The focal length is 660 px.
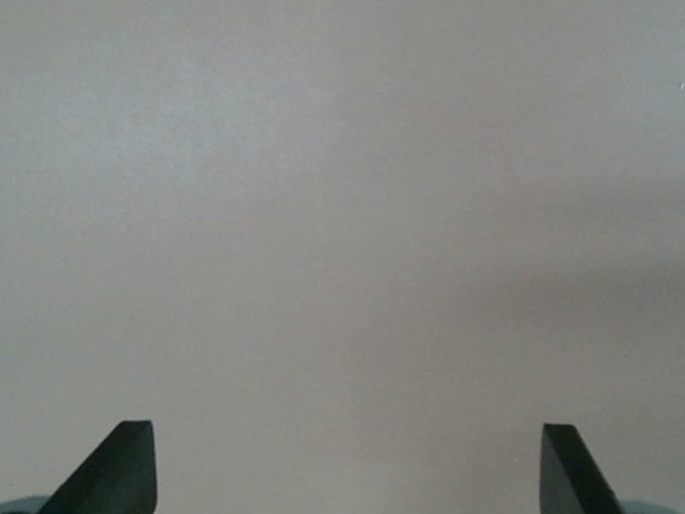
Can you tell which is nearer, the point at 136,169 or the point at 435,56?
the point at 435,56

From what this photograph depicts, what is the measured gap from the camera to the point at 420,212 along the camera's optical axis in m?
0.622

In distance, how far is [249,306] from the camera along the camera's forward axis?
2.145 feet

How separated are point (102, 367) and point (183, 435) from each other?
0.105 m

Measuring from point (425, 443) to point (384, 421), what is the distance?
46 millimetres

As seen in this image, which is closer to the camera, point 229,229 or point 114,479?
point 114,479

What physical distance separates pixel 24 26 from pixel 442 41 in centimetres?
39.8

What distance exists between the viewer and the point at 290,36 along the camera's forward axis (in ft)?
1.996

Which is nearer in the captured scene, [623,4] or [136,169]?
[623,4]

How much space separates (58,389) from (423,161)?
1.414 ft

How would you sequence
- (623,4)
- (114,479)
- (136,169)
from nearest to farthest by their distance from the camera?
(114,479), (623,4), (136,169)

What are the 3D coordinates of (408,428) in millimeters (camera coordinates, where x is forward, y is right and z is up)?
(659, 66, -170)

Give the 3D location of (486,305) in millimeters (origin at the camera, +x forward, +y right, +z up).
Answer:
(631, 140, -46)

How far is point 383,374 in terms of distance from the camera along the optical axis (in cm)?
65.2

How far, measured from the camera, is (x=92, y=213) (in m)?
0.654

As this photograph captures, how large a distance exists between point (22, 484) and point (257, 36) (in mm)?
513

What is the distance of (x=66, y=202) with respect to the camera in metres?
0.655

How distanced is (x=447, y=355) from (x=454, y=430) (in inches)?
3.01

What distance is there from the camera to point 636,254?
60.9 cm

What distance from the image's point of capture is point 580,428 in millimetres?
643

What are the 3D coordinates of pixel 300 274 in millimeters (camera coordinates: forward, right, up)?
(644, -40, -16)

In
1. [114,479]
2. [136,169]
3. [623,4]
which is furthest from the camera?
[136,169]

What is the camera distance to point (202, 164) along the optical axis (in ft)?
2.086
